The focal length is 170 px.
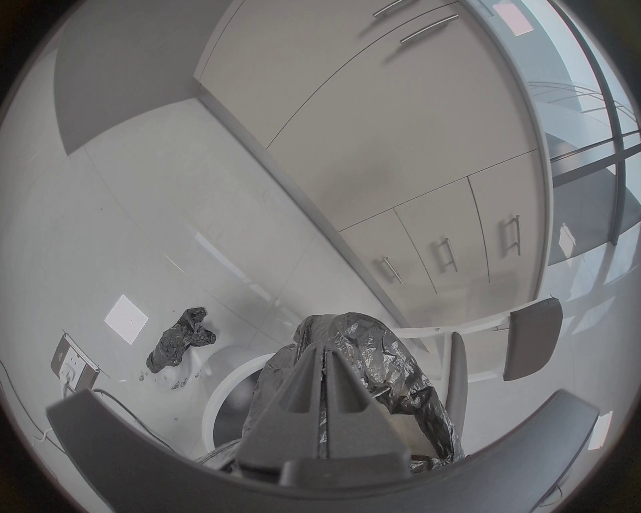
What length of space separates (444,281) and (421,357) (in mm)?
922

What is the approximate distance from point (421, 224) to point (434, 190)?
11.4cm

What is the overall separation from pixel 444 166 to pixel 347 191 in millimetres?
276

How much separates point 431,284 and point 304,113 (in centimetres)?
74.0

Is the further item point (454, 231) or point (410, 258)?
point (410, 258)

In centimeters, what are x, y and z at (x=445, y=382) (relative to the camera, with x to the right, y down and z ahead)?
(30.8, 30.9, 30.6)

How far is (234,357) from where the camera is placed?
37.7 centimetres

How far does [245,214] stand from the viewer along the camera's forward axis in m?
0.51

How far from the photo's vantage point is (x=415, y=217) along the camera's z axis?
0.47 meters

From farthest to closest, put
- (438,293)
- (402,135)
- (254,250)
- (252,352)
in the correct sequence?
1. (438,293)
2. (254,250)
3. (252,352)
4. (402,135)

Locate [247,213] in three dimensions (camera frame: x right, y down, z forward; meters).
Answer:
(-0.231, -0.138, 0.515)

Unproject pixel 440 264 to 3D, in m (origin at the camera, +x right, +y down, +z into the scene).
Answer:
(0.428, 0.024, 0.540)

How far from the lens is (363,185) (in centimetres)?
46.3

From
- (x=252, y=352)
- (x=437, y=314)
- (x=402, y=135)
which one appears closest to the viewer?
(x=402, y=135)

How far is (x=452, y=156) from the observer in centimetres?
31.0

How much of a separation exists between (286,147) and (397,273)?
593 mm

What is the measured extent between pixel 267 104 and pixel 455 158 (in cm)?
50.9

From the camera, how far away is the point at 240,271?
1.501 ft

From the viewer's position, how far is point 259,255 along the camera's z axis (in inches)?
20.13

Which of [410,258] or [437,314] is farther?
[437,314]

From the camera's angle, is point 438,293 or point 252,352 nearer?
point 252,352

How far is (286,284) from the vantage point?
55.2cm

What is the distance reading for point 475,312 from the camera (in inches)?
24.62
